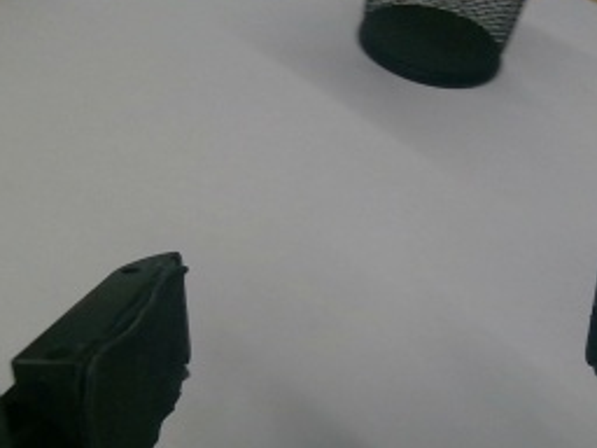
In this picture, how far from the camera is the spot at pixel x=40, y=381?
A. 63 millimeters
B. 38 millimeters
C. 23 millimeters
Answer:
A
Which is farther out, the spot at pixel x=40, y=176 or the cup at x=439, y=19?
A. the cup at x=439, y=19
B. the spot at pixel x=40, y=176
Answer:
A
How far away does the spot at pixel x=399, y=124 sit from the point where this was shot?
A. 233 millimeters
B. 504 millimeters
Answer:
A
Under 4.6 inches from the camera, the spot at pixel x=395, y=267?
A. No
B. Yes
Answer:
A
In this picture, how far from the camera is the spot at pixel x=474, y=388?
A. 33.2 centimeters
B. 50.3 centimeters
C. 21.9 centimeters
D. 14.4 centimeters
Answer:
D
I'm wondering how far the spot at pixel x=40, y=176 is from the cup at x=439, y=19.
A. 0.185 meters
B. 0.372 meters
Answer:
A
